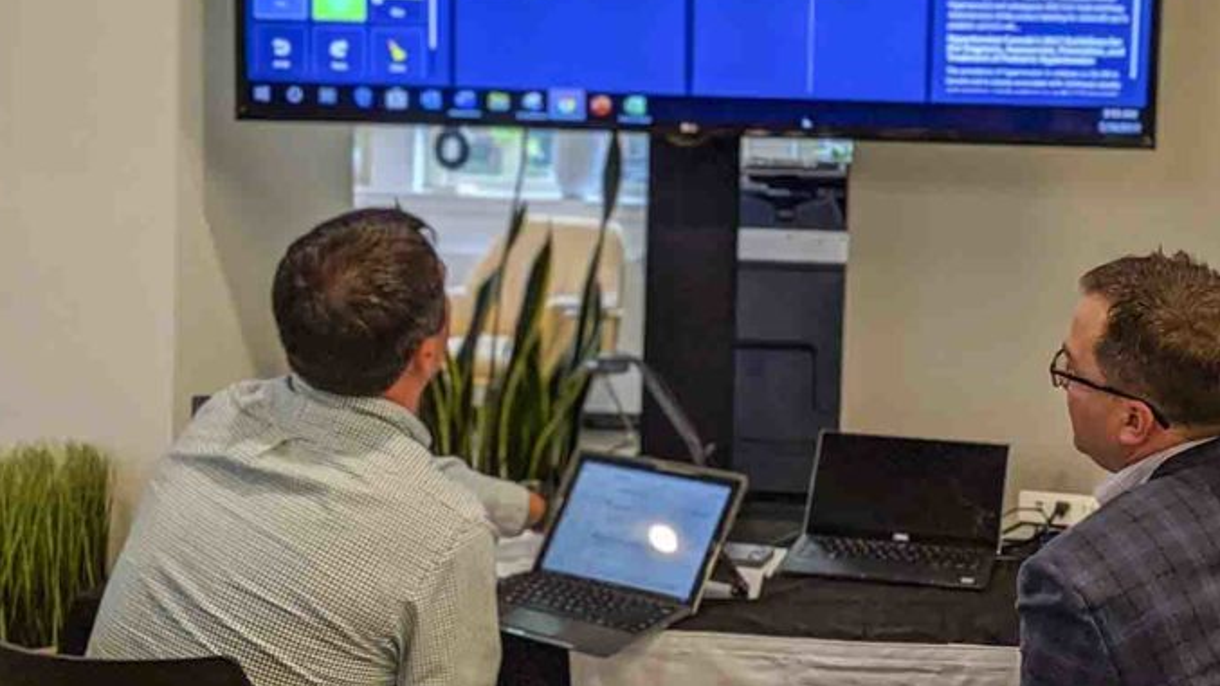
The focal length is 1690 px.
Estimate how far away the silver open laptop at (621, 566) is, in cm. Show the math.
Opposite edges: (654, 459), (576, 652)
Actual size: about 30.1 cm
Size in pixels = sqrt((654 - 576)^2 + (652 - 459)^2) = 208 px
Depth = focal length * actual size / size in pixels = 1690 * 30.1 / 208 = 244.6 cm
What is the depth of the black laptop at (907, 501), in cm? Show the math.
Opposite edges: (806, 501), (1002, 518)
Actual size: about 31.3 cm
Size in pixels = sqrt((1002 - 806)^2 + (518 - 501)^2) = 197 px
Depth = focal length * actual size / size in pixels = 1690 * 31.3 / 197 = 268.5 cm
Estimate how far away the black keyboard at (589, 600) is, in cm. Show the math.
Opposite edges: (498, 589), (678, 610)
Actual size: about 25.6 cm
Size in pixels = sqrt((678 - 498)^2 + (610 - 589)^2) = 181 px
Depth = focal length * actual size / size in pixels = 1690 * 25.6 / 181 = 239.0 cm
